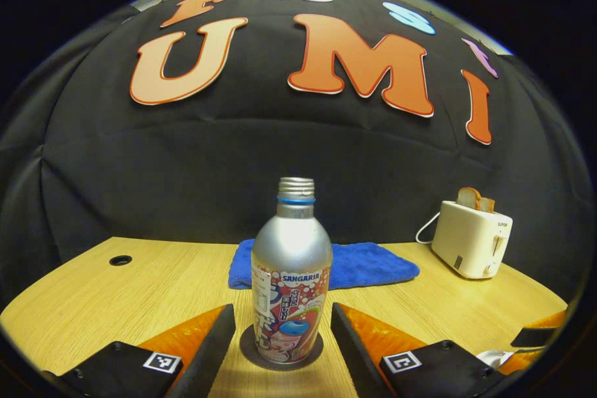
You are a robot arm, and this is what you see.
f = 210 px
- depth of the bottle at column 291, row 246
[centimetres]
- Approximately 13.5 cm
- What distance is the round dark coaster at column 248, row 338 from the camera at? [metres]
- Approximately 0.207 m
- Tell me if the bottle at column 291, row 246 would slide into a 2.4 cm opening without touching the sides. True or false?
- False
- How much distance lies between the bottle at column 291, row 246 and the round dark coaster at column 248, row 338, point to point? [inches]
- Approximately 6.2 in
